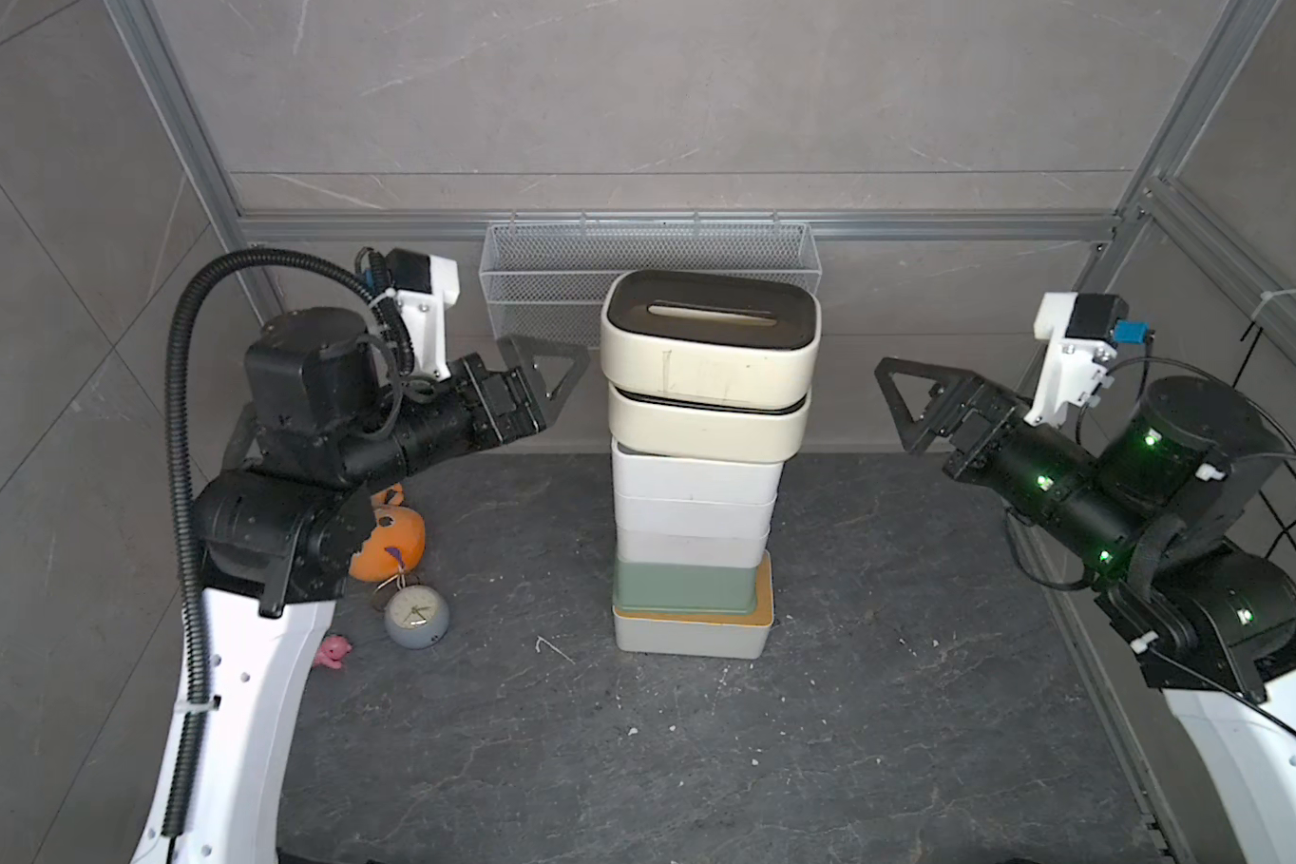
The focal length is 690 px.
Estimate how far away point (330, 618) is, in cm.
40.8
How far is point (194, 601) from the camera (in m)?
0.367
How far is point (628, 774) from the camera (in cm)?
87.2
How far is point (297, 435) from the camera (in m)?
0.395
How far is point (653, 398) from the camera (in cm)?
65.5
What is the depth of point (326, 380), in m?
0.392
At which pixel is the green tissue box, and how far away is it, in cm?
(638, 585), 88.5 cm
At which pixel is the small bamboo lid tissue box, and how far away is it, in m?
(659, 547), 0.827 m
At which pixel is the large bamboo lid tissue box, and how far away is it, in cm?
(708, 635), 96.1 cm
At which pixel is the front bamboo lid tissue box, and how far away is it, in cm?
(640, 518), 78.1 cm
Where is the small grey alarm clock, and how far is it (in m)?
(416, 615), 0.969 m
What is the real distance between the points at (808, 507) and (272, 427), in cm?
90.6
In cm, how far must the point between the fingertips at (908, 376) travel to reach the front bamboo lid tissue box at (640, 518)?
33.2
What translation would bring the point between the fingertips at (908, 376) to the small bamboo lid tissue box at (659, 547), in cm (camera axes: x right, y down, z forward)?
-19.1, 15.1, 27.3
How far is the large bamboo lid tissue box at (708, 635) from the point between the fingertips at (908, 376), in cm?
50.8
